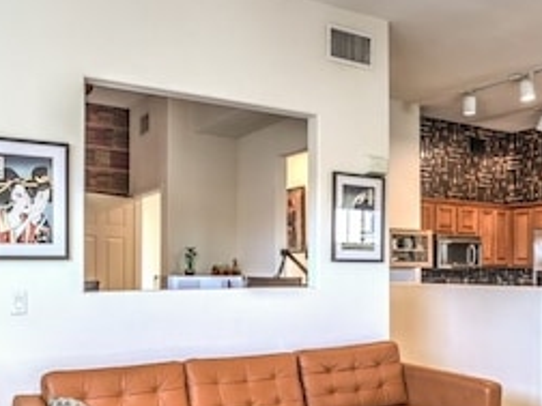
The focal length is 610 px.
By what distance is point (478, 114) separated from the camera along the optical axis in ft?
22.7

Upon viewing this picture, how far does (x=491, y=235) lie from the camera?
7498 mm

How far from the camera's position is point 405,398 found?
3.71 m

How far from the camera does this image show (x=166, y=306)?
11.1ft

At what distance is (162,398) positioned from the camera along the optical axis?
2.95 meters

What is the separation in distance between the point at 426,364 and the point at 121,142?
12.6 feet

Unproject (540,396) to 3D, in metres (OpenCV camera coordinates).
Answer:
(1.92, 1.40, 4.45)

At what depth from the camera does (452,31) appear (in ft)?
15.1

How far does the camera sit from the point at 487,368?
4.72m

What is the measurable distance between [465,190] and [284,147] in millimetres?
2562

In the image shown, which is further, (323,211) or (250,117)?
(250,117)

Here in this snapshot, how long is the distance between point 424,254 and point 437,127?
1617 millimetres

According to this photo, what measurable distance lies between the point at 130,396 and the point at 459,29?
3.40 m

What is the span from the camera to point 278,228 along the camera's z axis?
599cm

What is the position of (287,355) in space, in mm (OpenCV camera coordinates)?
(85, 883, 3483)

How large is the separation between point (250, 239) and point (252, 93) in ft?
9.09

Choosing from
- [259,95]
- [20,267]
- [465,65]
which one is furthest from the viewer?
[465,65]

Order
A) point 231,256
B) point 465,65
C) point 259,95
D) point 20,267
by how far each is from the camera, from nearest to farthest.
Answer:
point 20,267 → point 259,95 → point 465,65 → point 231,256

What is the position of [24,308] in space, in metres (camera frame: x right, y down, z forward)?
(-1.22, 0.52, 2.93)

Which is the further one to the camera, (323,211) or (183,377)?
(323,211)

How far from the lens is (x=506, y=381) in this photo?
462 cm

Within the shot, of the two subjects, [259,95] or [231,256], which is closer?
[259,95]

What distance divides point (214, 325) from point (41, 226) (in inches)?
44.6
